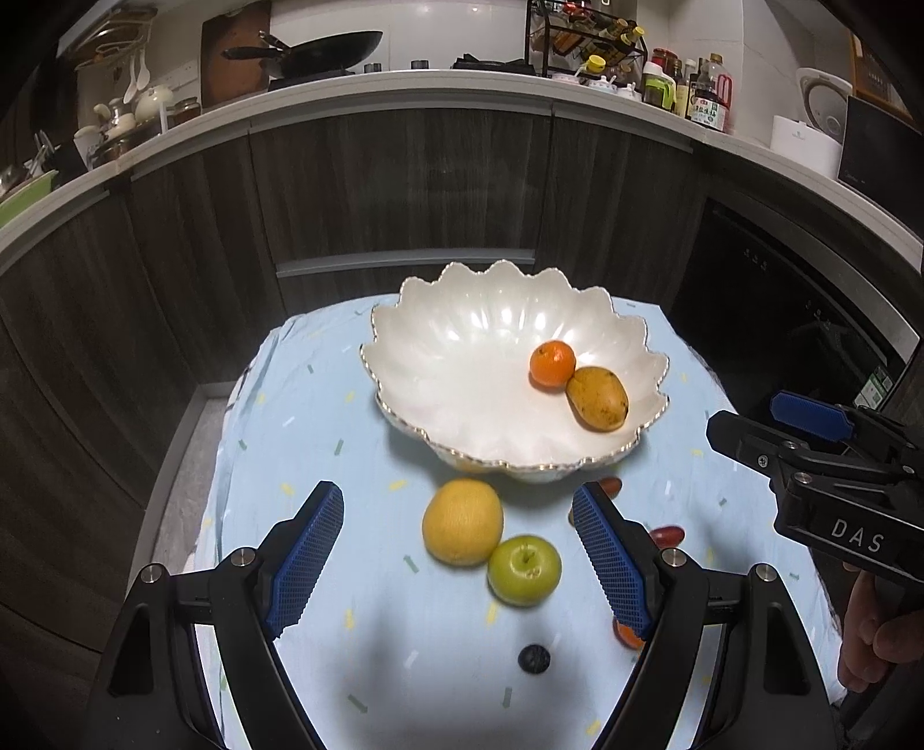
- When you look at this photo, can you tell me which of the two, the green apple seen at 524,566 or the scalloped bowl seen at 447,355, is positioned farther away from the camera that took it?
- the scalloped bowl
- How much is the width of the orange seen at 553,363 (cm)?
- around 4.5cm
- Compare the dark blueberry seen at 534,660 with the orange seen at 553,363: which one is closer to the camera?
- the dark blueberry
